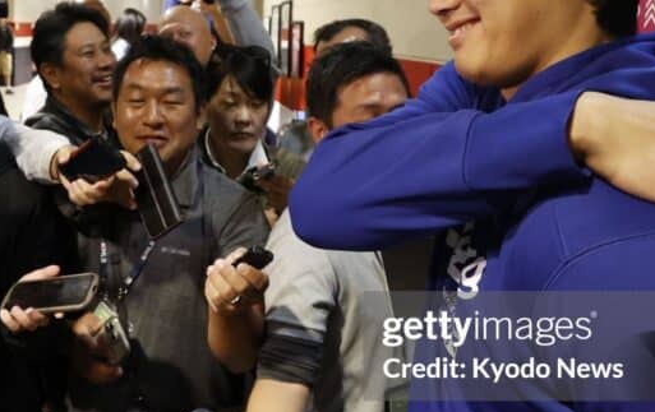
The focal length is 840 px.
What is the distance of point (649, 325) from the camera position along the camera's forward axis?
776mm

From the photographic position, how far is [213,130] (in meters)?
2.76

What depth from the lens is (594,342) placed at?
78 cm

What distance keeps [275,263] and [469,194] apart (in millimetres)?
669

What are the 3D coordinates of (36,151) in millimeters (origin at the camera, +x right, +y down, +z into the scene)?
(-679, -128, 1873)

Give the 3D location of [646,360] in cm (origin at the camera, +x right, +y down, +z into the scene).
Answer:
(27, 13, 77)

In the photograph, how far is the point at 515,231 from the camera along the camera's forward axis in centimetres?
87

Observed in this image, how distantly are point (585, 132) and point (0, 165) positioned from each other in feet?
4.66

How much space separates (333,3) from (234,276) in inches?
138

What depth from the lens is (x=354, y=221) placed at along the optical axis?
3.11 ft

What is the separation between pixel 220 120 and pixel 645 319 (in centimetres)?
209

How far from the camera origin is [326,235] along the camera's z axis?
3.23 feet

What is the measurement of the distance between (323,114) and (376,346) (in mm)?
702

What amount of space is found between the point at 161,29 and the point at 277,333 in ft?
9.51

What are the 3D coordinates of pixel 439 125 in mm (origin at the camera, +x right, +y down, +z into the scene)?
(117, -87, 927)

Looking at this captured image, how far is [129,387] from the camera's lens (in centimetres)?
174

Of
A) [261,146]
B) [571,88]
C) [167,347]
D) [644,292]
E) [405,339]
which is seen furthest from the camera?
[261,146]

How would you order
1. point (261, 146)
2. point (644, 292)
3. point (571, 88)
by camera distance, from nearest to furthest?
point (644, 292), point (571, 88), point (261, 146)

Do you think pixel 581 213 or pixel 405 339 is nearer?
pixel 581 213

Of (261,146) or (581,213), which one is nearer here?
(581,213)

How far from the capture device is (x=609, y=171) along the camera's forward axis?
0.78 m

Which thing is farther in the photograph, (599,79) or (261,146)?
(261,146)

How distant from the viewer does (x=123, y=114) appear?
200 centimetres
